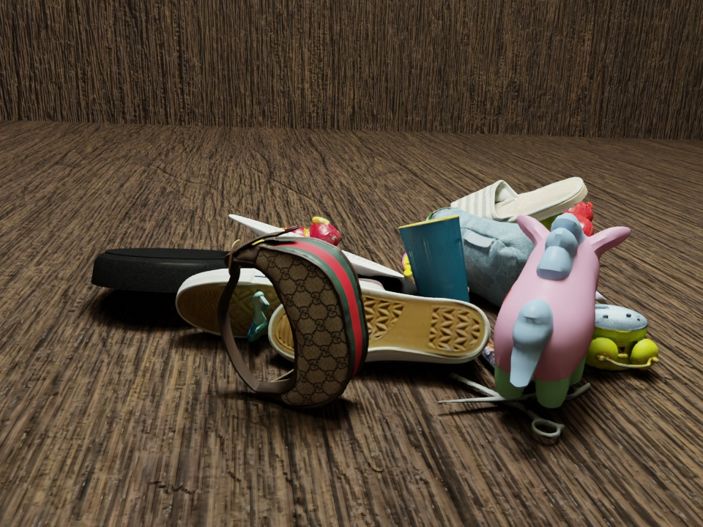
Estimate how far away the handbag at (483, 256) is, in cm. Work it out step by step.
Edges: (428, 217), (524, 267)
Actual span: about 14.9 cm
Span in pixels = sqrt((524 - 428)^2 + (267 - 217)^2) = 108 px
Focal length: about 670 px
Distance = focal length * actual span / span in pixels = 670 * 14.9 / 108 = 92.4 cm
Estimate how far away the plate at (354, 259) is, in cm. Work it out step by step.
Edges: (231, 214), (396, 278)
Actual span: about 23.7 cm
Span in pixels = sqrt((396 - 231)^2 + (278 - 214)^2) = 177 px
Distance = focal length * actual span / span in pixels = 670 * 23.7 / 177 = 89.7 cm
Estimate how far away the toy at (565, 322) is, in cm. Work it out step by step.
Edges: (580, 223), (538, 402)
Actual span: about 18.1 cm
Span in pixels = sqrt((580 - 538)^2 + (402 - 223)^2) = 184 px
Distance = focal length * actual span / span in pixels = 670 * 18.1 / 184 = 65.9 cm
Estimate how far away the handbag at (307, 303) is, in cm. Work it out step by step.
Edges: (292, 227), (292, 405)
Actual span: about 16.4 cm
Span in pixels = 405 - 227 = 178 px
Distance = focal length * actual span / span in pixels = 670 * 16.4 / 178 = 61.7 cm
